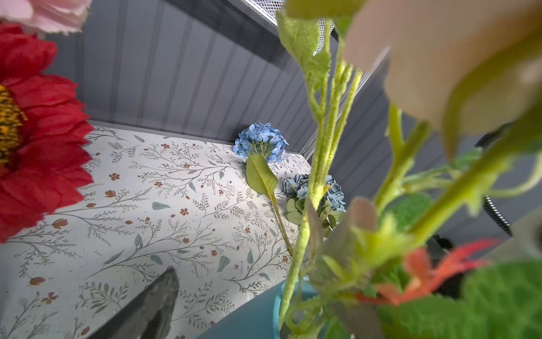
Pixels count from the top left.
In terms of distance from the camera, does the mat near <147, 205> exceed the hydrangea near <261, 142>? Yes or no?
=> no
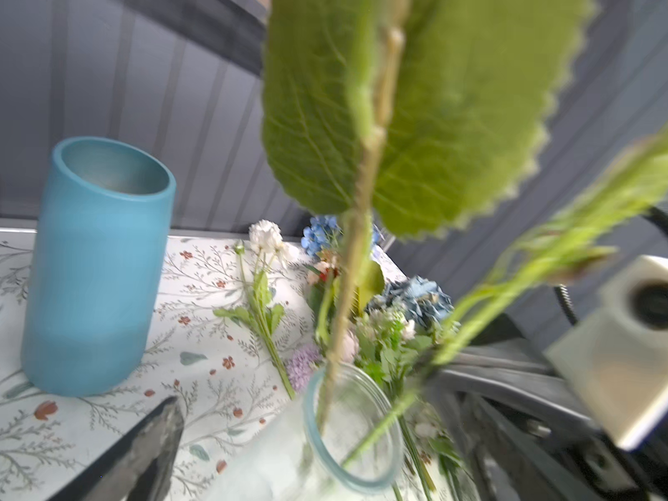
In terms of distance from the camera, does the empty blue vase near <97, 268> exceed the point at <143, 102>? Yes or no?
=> no
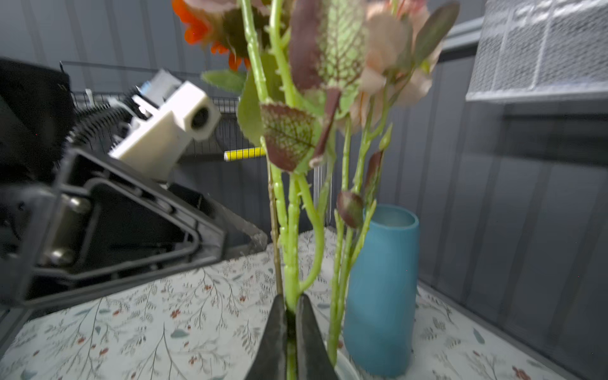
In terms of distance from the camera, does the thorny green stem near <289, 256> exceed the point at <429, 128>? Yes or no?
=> no
